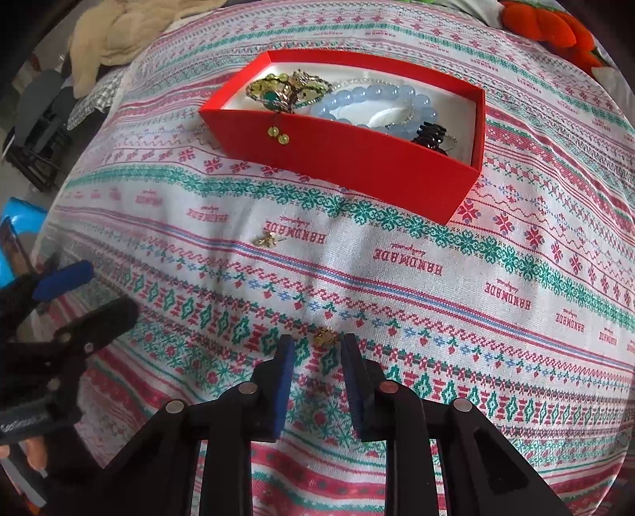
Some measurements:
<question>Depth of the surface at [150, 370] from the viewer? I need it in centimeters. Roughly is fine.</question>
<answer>13cm, roughly.</answer>
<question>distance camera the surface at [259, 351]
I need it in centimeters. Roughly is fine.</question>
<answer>Looks like 13cm.</answer>
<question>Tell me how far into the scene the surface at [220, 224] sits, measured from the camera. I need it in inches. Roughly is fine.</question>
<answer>Roughly 6in.</answer>
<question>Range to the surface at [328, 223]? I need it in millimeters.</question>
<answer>Estimated at 146mm.</answer>
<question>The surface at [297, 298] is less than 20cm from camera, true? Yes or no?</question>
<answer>Yes</answer>
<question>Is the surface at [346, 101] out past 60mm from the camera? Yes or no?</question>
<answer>Yes</answer>
